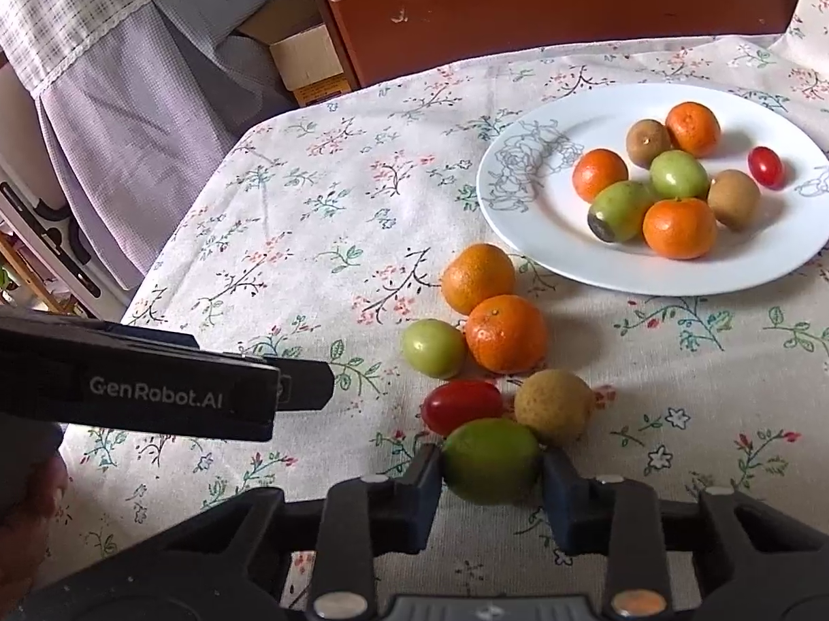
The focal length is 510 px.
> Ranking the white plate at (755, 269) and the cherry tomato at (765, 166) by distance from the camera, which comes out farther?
The cherry tomato.
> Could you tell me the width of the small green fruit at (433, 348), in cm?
~2.9 cm.
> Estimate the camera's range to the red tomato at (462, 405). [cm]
~18.7 cm.
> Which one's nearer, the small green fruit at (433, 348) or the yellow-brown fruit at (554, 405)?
The yellow-brown fruit.
